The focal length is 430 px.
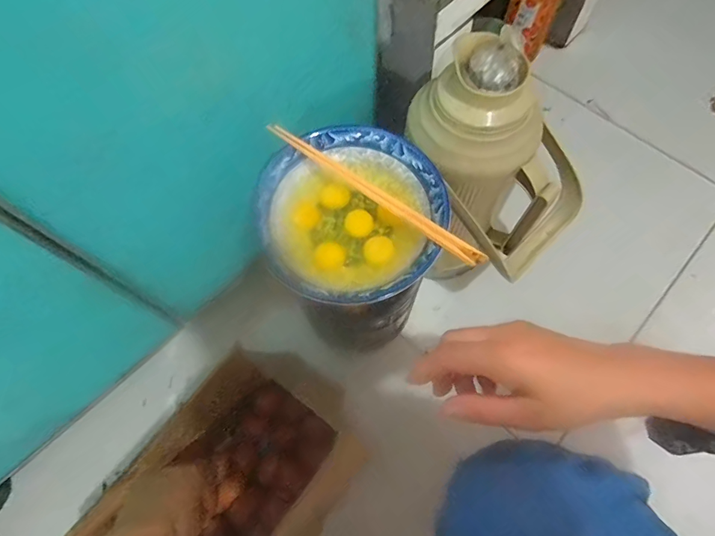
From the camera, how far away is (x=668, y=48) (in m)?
1.085

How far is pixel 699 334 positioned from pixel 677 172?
304mm

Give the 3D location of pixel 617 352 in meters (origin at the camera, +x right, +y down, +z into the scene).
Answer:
(0.174, 0.057, 0.286)

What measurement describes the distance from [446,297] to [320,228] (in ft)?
1.190

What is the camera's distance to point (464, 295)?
73.1 centimetres

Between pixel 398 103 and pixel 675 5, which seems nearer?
pixel 398 103

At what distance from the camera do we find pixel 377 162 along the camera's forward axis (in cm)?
43.7

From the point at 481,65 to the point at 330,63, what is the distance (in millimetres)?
167

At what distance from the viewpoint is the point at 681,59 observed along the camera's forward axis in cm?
107.9

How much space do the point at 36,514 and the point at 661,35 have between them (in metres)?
1.624

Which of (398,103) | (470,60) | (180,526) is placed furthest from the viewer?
(398,103)

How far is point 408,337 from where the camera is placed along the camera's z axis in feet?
2.388

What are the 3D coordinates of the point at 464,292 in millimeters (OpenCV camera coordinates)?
(183, 43, 729)

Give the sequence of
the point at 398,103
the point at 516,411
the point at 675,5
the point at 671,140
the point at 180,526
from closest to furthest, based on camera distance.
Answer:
the point at 516,411, the point at 180,526, the point at 398,103, the point at 671,140, the point at 675,5

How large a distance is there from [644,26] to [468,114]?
103.8cm

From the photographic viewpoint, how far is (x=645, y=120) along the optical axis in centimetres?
81.9

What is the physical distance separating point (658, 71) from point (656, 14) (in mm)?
140

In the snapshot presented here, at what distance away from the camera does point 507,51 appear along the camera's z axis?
381mm

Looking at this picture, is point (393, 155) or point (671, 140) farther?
point (671, 140)

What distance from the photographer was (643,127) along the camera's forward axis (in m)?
0.808

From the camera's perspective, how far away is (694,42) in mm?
1034

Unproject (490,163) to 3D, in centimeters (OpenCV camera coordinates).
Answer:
(14.1, -11.1, 45.2)

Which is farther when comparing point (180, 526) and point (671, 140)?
point (671, 140)
